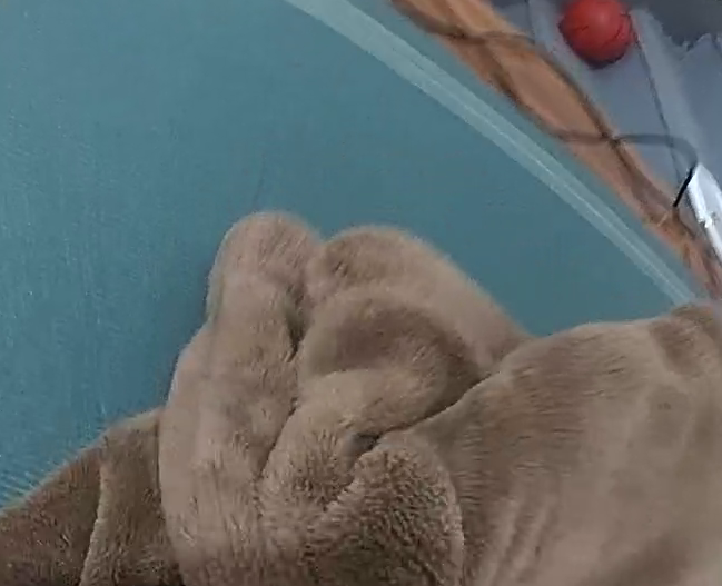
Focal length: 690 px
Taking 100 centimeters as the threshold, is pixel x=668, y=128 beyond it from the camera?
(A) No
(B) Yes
B
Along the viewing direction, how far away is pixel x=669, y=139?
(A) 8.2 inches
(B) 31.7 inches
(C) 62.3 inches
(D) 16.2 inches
C
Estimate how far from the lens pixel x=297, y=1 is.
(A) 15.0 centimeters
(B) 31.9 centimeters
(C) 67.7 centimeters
B
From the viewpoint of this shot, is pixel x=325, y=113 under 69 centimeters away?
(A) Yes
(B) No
A
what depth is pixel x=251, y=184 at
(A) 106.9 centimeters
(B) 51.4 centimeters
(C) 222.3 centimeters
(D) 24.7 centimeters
D
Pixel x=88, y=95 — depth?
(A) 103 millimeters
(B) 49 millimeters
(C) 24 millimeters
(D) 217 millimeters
D
